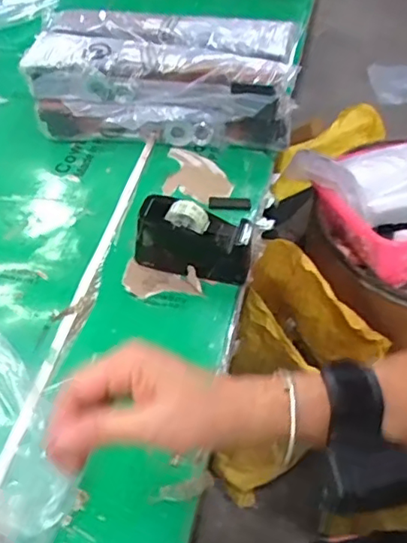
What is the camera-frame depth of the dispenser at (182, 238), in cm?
59.2
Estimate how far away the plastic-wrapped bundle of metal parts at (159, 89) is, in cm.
75.5
